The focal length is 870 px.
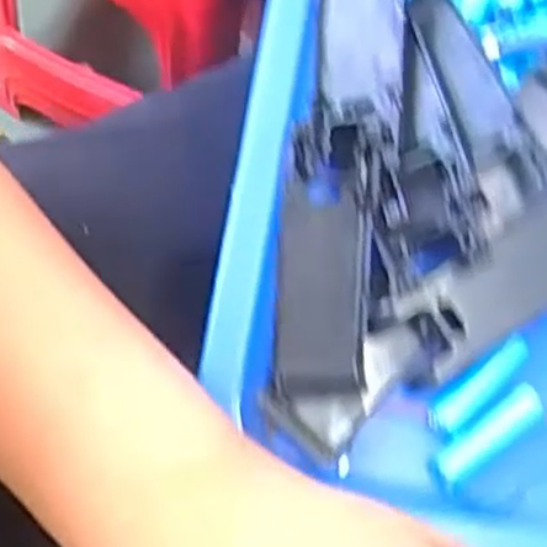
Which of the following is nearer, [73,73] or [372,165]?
[372,165]

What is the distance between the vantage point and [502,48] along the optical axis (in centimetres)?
37.5

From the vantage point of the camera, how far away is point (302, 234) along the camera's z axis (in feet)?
1.167

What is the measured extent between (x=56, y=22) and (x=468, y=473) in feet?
3.561

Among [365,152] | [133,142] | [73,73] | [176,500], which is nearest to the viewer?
[176,500]

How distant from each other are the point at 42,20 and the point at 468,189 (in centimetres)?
104.3

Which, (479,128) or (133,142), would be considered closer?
(479,128)

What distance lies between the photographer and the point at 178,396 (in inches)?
11.34

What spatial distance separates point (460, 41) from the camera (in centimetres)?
37.0

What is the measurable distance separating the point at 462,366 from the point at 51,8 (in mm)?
1058

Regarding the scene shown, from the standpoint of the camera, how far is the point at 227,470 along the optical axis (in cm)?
27.2

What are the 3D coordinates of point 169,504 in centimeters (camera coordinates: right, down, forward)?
(-3.1, 6.7, 25.9)

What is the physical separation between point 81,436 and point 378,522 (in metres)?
0.093

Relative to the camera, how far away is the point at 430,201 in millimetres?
353

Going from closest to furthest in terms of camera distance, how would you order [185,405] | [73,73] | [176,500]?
[176,500], [185,405], [73,73]

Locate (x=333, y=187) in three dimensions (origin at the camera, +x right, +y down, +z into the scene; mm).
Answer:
(24, -35, 355)

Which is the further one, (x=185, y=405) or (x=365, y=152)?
(x=365, y=152)

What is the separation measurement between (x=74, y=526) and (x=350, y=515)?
82 mm

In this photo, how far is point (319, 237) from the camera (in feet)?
1.167

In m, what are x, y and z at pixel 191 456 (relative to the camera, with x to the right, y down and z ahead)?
(-0.025, 0.056, 0.272)

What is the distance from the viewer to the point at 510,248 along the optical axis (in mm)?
358

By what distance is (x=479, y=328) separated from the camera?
0.353m

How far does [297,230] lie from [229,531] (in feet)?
0.450
